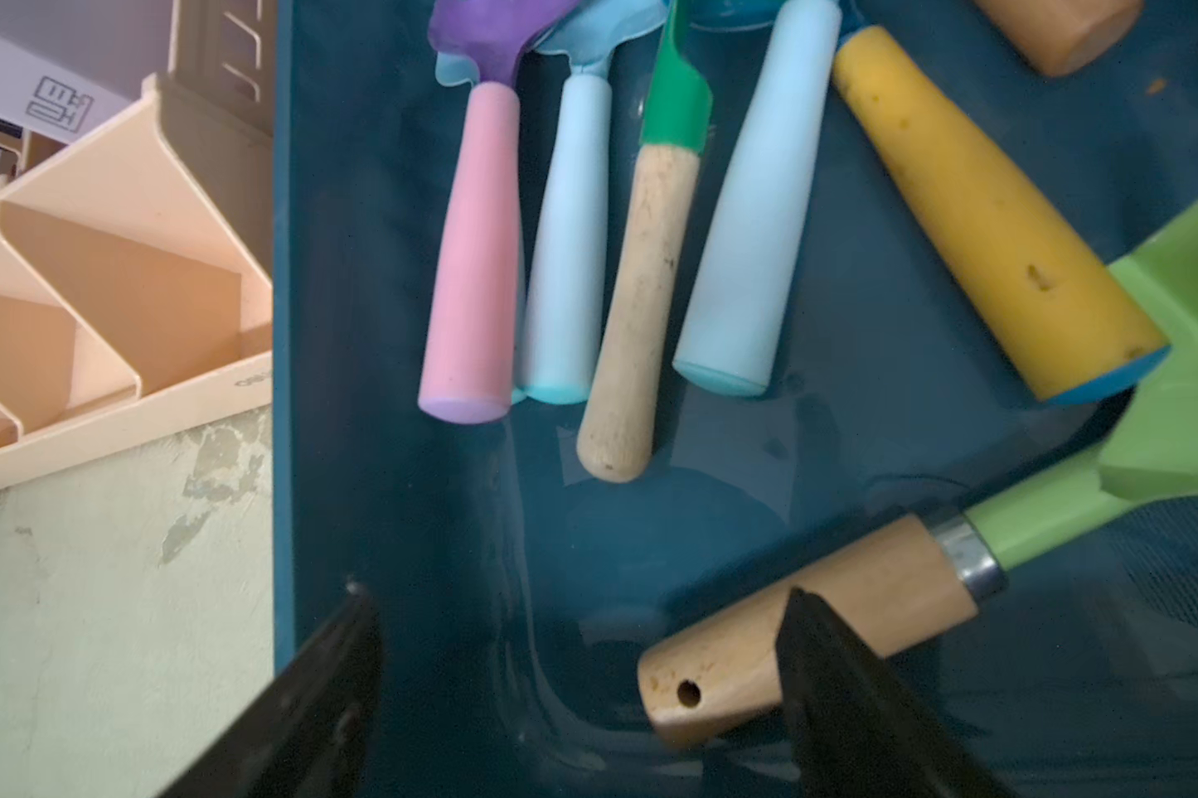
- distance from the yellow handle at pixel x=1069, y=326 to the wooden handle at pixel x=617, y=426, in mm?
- 105 mm
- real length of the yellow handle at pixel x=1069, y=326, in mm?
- 97 mm
